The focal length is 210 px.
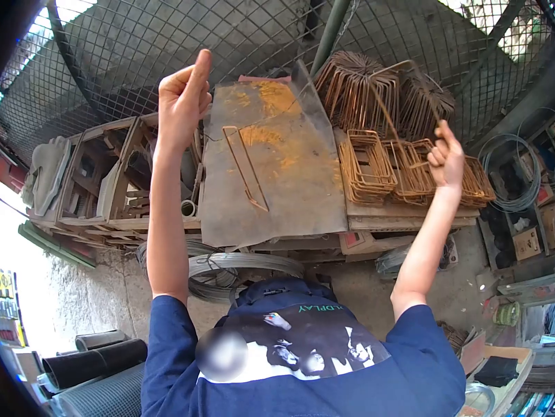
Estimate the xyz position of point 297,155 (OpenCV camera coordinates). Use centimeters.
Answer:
(5.4, -14.9, 59.5)

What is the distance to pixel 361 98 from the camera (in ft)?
1.704

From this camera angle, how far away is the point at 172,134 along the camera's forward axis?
200mm

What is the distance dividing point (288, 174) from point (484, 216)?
2441 millimetres

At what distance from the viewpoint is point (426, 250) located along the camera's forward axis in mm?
331

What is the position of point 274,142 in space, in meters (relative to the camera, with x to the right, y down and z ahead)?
(-0.010, -0.198, 0.618)

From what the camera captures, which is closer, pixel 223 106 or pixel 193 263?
pixel 223 106

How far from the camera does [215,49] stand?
75.4cm

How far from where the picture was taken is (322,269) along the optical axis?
1419mm

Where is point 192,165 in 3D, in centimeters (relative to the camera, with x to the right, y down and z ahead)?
(-48.1, -23.9, 112.2)

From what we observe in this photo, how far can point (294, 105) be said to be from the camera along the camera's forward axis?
682mm

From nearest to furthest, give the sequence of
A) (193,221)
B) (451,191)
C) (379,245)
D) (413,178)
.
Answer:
(451,191), (413,178), (379,245), (193,221)

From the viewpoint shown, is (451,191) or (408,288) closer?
(451,191)

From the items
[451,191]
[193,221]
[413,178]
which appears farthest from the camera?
[193,221]

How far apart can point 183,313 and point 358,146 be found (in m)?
0.630

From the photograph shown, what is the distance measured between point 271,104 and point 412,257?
62.5 centimetres

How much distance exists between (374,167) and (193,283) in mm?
1126

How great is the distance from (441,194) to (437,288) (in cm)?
172.6

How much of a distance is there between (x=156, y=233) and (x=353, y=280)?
1.458m

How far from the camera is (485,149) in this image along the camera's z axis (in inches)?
48.98

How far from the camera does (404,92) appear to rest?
0.574 meters

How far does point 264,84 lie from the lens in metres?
0.713
